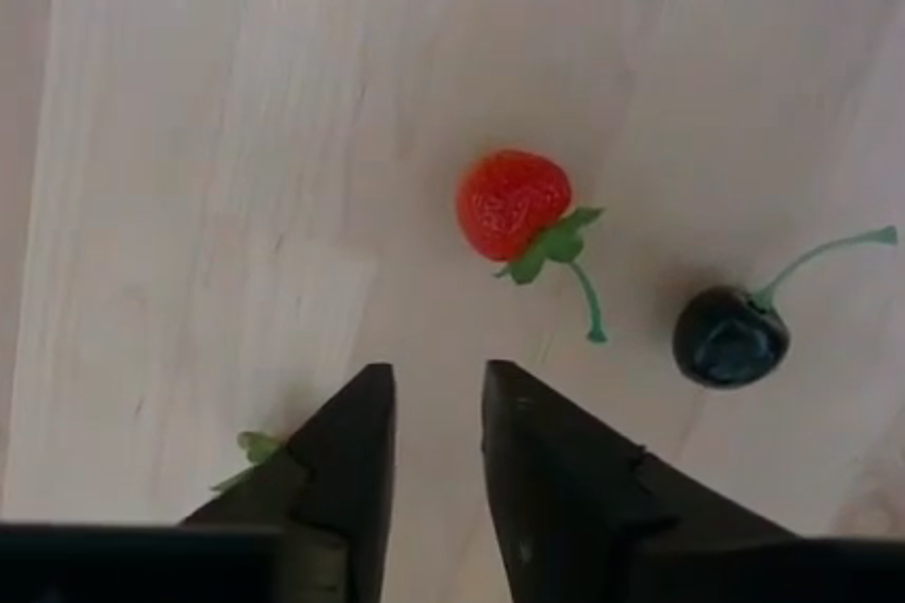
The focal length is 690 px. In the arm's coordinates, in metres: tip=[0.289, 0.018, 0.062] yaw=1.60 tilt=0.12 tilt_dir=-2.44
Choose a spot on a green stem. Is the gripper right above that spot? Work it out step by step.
Green stem: pixel (874, 238)
Going straight down, the gripper lands at: (422, 285)
Offset right in the picture ≈ 0.108 m
Offset up in the picture ≈ 0.014 m
Picture right, in the arm's axes = (cos(yaw), sin(yaw)) = (cos(1.60), sin(1.60)) = (-0.029, 1.000)
Picture up, in the arm's axes = (-sin(yaw), cos(yaw)) = (-1.000, -0.029)
Move = offset right × picture right + offset up × picture up = 0.108 × (-0.029, 1.000) + 0.014 × (-1.000, -0.029) = (-0.017, 0.108) m
Target = tip + move = (0.289, 0.018) + (-0.017, 0.108) = (0.272, 0.126) m
Length of the move = √((-0.017)² + 0.108²) = 0.109 m
Lined up (within 0.02 m)? 0.109 ≥ 0.02, so no
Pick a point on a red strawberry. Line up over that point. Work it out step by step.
Red strawberry: pixel (521, 231)
Going straight down, the gripper lands at: (422, 285)
Offset right in the picture ≈ 0.022 m
Offset up in the picture ≈ 0.016 m
Picture right, in the arm's axes = (cos(yaw), sin(yaw)) = (cos(1.60), sin(1.60)) = (-0.029, 1.000)
Picture up, in the arm's axes = (-sin(yaw), cos(yaw)) = (-1.000, -0.029)
Move = offset right × picture right + offset up × picture up = 0.022 × (-0.029, 1.000) + 0.016 × (-1.000, -0.029) = (-0.017, 0.022) m
Target = tip + move = (0.289, 0.018) + (-0.017, 0.022) = (0.272, 0.040) m
Length of the move = √((-0.017)² + 0.022²) = 0.028 m
Lined up to begin with (within 0.02 m)? 0.028 ≥ 0.02, so no
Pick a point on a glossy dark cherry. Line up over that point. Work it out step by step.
Glossy dark cherry: pixel (732, 337)
Going straight down, the gripper lands at: (422, 285)
Offset right in the picture ≈ 0.071 m
Offset up in the picture ≈ -0.006 m
Picture right, in the arm's axes = (cos(yaw), sin(yaw)) = (cos(1.60), sin(1.60)) = (-0.029, 1.000)
Picture up, in the arm's axes = (-sin(yaw), cos(yaw)) = (-1.000, -0.029)
Move = offset right × picture right + offset up × picture up = 0.071 × (-0.029, 1.000) + (-0.006) × (-1.000, -0.029) = (0.004, 0.071) m
Target = tip + move = (0.289, 0.018) + (0.004, 0.071) = (0.293, 0.089) m
Length of the move = √(0.004² + 0.071²) = 0.071 m
Lined up to begin with (within 0.02 m)? 0.071 ≥ 0.02, so no
